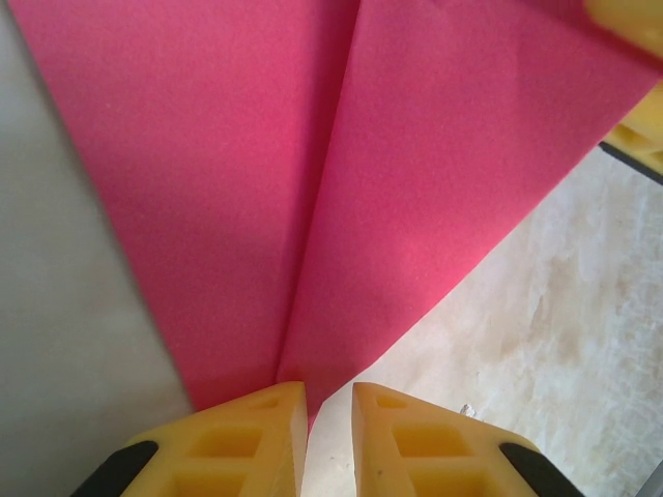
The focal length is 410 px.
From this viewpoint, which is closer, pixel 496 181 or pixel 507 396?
pixel 496 181

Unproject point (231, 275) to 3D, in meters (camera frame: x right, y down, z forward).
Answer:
(-0.017, 0.004, 0.076)

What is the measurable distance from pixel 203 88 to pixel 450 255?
60 mm

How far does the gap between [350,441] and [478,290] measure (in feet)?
0.22

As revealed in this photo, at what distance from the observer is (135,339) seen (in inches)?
2.82

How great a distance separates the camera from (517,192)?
0.09 m

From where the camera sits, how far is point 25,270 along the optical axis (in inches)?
2.39

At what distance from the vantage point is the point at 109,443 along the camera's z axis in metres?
0.07

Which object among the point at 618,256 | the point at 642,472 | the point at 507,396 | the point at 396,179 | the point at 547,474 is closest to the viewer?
the point at 547,474

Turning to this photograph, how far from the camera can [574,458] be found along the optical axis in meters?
0.22

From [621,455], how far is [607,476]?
24 millimetres

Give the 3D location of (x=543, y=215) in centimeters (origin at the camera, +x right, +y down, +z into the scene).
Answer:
(8.7, -1.4, 16.2)

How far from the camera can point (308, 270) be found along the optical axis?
83 mm

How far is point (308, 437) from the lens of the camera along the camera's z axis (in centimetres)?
9.8

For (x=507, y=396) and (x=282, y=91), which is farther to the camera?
(x=507, y=396)

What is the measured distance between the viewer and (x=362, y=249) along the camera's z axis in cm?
8.4

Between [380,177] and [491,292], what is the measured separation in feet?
0.28

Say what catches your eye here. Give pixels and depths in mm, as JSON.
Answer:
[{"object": "paper", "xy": [342, 186], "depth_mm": 80}]
